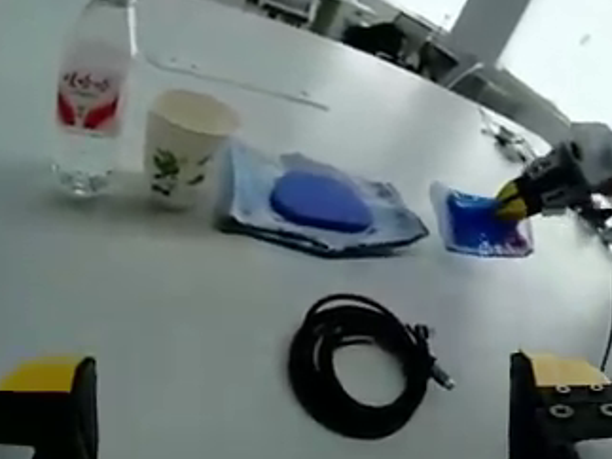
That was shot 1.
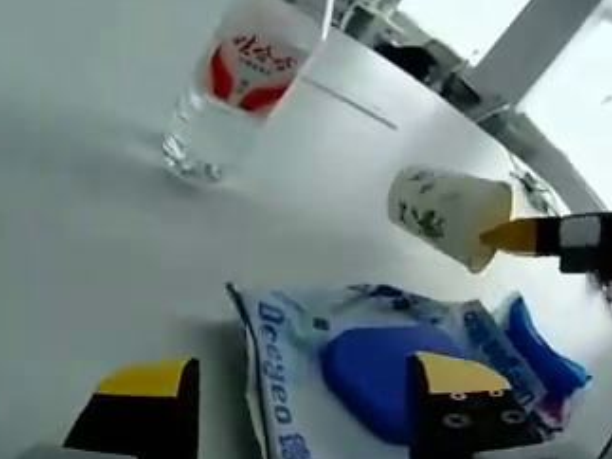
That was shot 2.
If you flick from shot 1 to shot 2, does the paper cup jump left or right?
Right
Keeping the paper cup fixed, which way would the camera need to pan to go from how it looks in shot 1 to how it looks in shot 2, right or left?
Left
